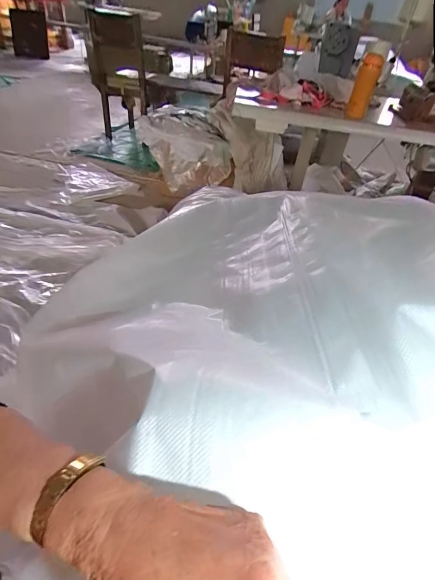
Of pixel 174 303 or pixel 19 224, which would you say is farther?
pixel 19 224

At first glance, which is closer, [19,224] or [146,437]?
[146,437]

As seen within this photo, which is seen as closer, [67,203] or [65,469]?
[65,469]

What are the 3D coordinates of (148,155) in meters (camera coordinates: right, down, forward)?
(-0.479, -0.928, 2.326)

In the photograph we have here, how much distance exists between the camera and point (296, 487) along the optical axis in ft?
0.78

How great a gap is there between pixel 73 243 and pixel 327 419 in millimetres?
1517

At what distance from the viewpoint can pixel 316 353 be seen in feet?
1.01

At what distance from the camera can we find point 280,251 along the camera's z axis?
0.47 m

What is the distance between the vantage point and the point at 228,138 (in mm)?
1774

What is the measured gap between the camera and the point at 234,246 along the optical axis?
552mm

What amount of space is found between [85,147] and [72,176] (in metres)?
0.38

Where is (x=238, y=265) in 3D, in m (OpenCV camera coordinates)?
(0.032, -0.038, 0.515)

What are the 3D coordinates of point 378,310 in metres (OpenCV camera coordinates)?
(0.151, 0.019, 0.314)

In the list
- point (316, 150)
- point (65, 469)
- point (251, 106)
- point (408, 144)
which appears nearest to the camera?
point (65, 469)

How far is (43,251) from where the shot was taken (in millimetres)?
1482

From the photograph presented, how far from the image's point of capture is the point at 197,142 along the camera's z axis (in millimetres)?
1737

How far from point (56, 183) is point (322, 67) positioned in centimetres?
163.0

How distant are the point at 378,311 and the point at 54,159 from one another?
258.5 centimetres

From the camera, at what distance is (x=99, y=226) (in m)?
1.69

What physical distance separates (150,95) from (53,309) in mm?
2413

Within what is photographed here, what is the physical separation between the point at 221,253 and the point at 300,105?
2.944ft

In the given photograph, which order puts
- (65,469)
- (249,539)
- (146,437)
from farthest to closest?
(146,437)
(65,469)
(249,539)

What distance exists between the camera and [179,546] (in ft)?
0.54
